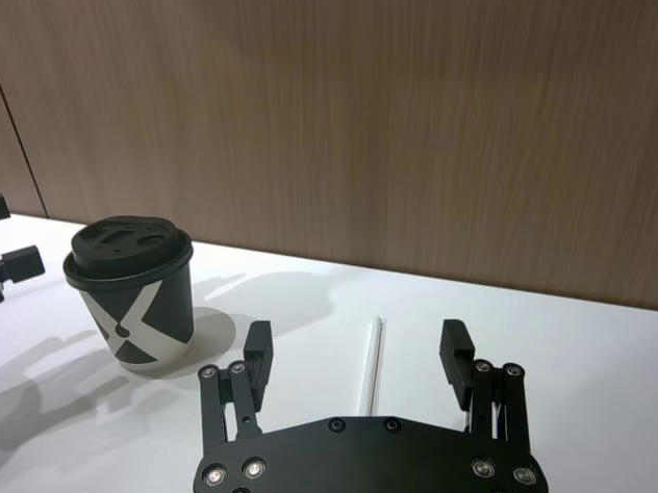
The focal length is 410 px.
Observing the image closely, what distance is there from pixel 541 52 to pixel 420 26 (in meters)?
0.096

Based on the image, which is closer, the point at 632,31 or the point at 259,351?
the point at 259,351

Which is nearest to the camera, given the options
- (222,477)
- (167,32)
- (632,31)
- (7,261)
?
(222,477)

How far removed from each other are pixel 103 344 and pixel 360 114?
309mm

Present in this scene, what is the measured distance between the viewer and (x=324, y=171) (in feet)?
1.387

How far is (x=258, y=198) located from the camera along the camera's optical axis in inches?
18.36

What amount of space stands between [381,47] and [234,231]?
26.8 cm

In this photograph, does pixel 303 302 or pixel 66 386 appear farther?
pixel 303 302

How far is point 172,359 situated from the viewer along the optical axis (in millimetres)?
334

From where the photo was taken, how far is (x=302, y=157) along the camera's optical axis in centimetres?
42.4

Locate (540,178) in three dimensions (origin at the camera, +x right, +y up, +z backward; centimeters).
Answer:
(18.4, 5.9, -35.3)

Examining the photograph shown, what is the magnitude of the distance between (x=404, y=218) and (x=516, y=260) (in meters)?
0.116

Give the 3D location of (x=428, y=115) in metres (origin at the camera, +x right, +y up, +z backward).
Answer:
(0.088, 0.116, -0.362)

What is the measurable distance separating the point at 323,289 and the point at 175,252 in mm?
171

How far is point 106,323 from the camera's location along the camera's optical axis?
295 millimetres

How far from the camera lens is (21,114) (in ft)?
1.729

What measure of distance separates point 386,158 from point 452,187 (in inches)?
2.67

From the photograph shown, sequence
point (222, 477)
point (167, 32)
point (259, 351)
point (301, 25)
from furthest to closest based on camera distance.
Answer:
point (167, 32), point (301, 25), point (259, 351), point (222, 477)

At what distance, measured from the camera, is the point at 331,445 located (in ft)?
0.357

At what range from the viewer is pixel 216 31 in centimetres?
39.3

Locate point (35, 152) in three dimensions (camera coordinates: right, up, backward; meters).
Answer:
(-0.397, 0.128, -0.551)

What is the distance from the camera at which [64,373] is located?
0.325 meters

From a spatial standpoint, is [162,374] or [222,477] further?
[162,374]
